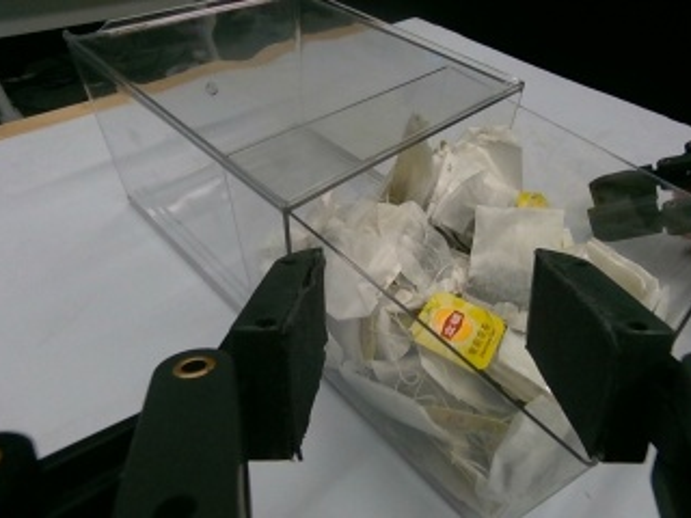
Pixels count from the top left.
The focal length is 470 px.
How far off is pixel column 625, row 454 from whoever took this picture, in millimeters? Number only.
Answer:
71
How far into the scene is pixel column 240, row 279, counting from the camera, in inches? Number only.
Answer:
9.4
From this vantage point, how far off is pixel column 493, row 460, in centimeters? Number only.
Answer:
16.0
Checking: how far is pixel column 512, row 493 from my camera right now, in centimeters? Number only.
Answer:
15.8
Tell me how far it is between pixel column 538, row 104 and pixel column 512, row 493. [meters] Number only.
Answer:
0.404
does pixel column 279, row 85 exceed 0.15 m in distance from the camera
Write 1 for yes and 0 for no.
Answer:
1
